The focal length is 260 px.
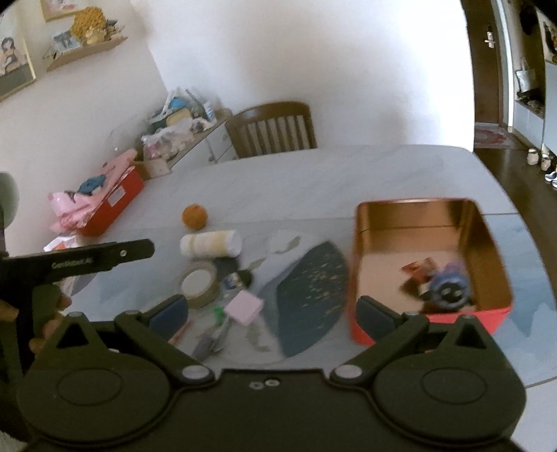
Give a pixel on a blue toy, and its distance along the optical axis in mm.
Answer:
[449,290], 217 mm

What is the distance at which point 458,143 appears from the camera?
101.4 cm

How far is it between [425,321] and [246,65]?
134.8 centimetres

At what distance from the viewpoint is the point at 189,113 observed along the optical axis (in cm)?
117.2

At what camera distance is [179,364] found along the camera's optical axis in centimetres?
5.9

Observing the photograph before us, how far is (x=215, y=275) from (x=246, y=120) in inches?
41.67

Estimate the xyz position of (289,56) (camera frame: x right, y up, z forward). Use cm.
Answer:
(7.8, 85.0, 100.0)

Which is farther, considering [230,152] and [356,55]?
[230,152]

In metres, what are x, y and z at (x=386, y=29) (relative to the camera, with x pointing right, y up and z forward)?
(0.497, 0.909, 0.773)

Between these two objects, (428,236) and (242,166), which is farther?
(242,166)

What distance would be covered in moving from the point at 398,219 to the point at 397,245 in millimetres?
38

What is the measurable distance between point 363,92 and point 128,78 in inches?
45.91

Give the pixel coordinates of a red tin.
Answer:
[362,274]

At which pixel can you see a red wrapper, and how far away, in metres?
(417, 269), 0.273 metres

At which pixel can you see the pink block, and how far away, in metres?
(243, 306), 0.340 metres

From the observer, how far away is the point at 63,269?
143mm

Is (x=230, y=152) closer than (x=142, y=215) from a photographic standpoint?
No

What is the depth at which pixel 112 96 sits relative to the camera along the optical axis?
36.16 inches

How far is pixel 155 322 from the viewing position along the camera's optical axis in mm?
93

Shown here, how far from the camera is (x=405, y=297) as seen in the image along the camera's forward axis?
28.3 centimetres

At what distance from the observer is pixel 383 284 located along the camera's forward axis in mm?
309

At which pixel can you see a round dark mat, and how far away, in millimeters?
[309,292], 338 millimeters
